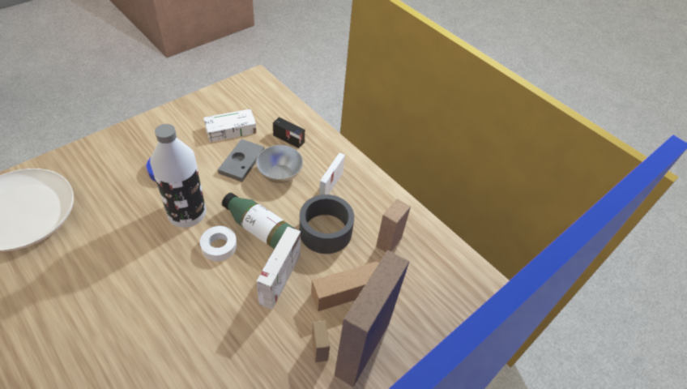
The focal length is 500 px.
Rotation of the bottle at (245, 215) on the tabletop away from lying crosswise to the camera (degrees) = 36
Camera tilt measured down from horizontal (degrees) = 50
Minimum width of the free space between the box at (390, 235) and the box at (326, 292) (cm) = 4.0
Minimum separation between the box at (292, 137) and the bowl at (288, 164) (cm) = 3.6
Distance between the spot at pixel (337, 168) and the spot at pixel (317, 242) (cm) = 16.5
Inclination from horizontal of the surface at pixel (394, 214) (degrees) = 0
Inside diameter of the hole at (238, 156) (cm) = 2.6
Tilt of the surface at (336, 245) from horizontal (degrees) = 90
